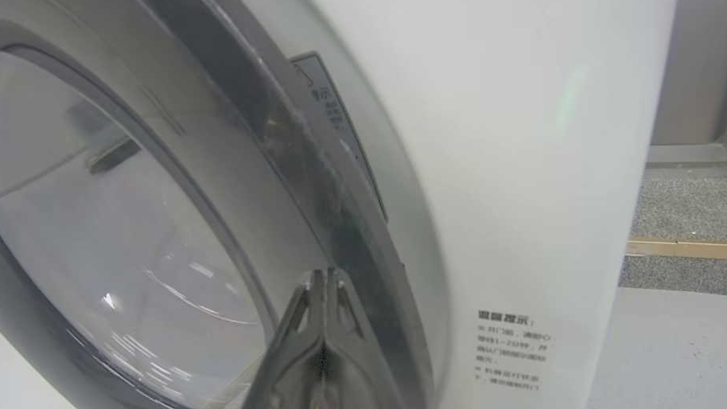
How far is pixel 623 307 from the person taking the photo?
0.807m

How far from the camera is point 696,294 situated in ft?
2.658

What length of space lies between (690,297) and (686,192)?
0.243 m

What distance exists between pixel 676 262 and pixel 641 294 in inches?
3.46

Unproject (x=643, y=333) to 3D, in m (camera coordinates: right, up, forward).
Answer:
(0.513, -0.238, 0.745)

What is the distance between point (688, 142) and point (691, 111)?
0.251ft

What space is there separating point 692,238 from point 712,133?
36.6cm

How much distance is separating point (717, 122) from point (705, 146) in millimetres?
61

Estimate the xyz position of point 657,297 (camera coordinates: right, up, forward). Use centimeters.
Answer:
(58.4, -18.7, 81.6)

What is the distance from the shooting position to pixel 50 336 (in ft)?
1.136

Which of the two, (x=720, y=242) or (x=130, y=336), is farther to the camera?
(x=720, y=242)

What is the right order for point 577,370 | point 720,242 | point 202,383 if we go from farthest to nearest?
1. point 720,242
2. point 202,383
3. point 577,370

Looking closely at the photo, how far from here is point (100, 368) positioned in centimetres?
35.3

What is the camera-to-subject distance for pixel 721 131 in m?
0.978

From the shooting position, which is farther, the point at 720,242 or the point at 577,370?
the point at 720,242

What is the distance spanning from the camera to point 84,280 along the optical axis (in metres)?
0.342

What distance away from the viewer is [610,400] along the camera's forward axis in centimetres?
63.9

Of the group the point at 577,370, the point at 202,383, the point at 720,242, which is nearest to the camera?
the point at 577,370

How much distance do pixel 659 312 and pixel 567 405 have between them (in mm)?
762

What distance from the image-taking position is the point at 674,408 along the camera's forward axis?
24.21 inches

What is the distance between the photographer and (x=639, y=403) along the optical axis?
62.9 cm

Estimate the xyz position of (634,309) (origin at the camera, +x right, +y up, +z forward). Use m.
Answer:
(0.528, -0.207, 0.797)
